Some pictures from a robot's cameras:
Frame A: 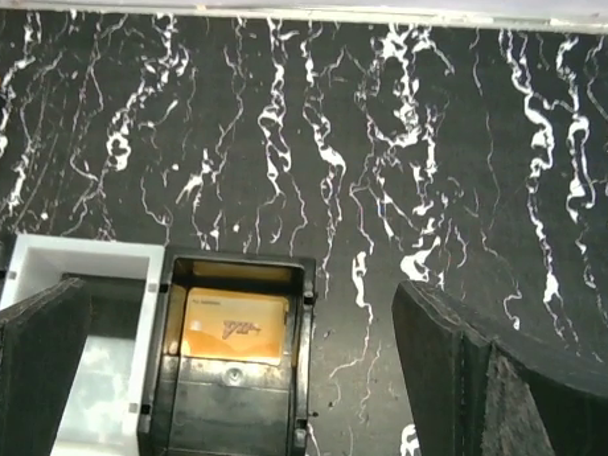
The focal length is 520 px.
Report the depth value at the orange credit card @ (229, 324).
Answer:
454 mm.
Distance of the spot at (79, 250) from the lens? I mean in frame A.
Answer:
401 mm.
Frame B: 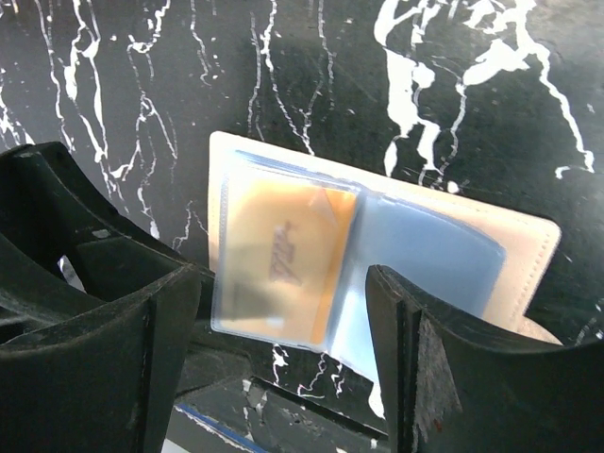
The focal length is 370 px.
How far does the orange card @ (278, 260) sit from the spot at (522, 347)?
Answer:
127 mm.
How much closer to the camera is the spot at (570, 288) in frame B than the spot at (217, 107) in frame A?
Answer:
409 mm.
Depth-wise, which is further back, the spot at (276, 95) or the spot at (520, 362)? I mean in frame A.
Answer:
The spot at (276, 95).
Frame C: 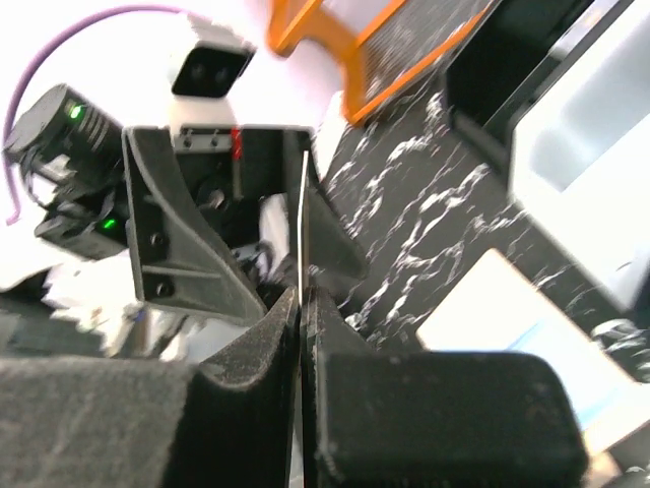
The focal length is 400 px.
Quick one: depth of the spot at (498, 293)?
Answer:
328 mm.
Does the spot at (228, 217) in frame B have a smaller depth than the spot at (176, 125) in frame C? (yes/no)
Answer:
Yes.
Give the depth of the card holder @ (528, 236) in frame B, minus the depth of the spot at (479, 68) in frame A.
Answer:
-446 mm.
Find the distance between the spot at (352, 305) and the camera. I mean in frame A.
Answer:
479 mm.
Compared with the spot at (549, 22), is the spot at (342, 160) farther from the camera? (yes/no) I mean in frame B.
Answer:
Yes.
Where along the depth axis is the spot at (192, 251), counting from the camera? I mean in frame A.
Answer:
407 mm.
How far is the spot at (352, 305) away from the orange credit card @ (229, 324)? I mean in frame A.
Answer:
113 mm.
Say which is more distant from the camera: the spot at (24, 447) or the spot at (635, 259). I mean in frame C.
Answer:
The spot at (635, 259).
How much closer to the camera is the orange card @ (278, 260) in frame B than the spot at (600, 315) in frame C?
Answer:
84 mm.
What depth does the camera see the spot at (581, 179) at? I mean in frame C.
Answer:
299 mm.
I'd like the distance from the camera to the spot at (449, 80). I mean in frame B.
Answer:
132 mm.
